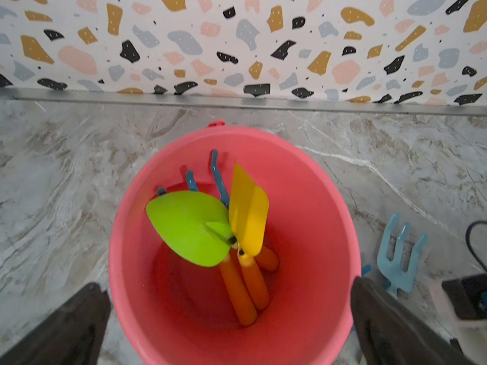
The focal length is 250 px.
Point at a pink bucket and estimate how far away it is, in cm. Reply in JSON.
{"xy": [322, 189], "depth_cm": 24.9}
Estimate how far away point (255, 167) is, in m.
0.28
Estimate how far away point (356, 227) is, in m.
0.41
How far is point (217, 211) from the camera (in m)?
0.28
